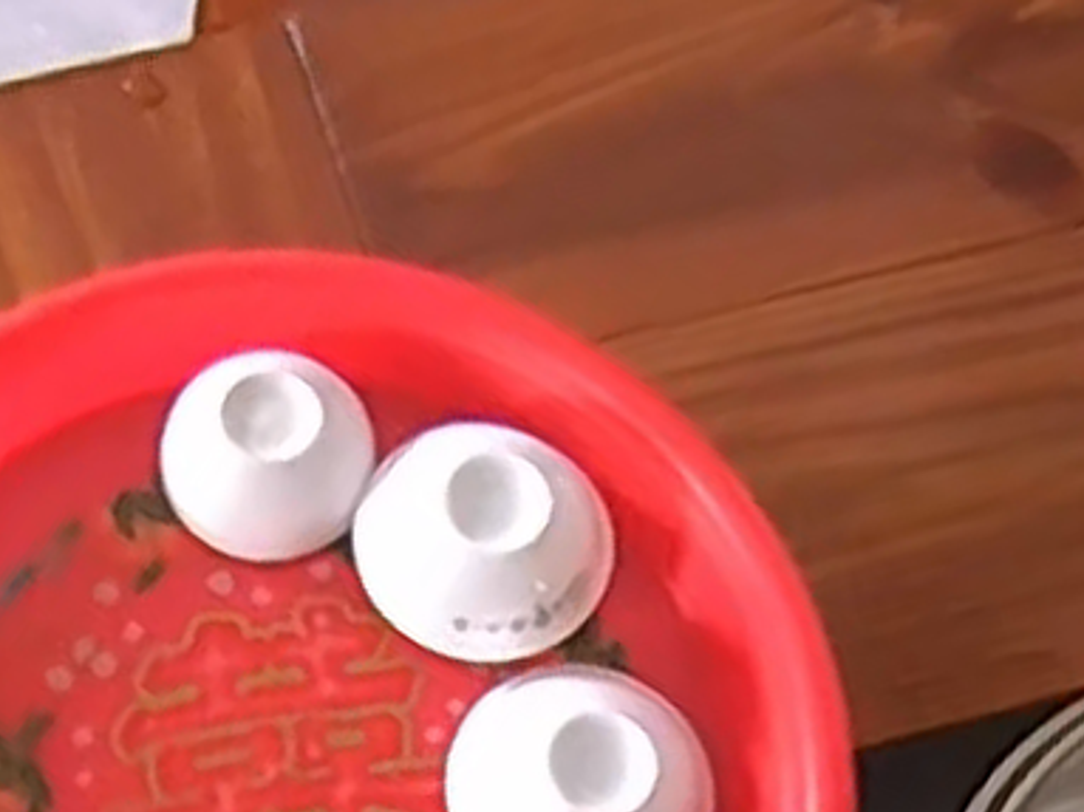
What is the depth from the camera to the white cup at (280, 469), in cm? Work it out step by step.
Edge pixels: (158, 456), (376, 456)
Real span across the line of sight ≈ 5.5 cm
Span in pixels = 376 - 158 = 218 px
Focal length ≈ 1880 px
Depth = focal length * real span / span in pixels = 1880 * 5.5 / 218 = 47.4 cm
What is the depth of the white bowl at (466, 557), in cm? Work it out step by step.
Edge pixels: (351, 542), (615, 542)
Real span across the line of sight ≈ 6.5 cm
Span in pixels = 615 - 351 = 264 px
Depth = focal length * real span / span in pixels = 1880 * 6.5 / 264 = 46.3 cm
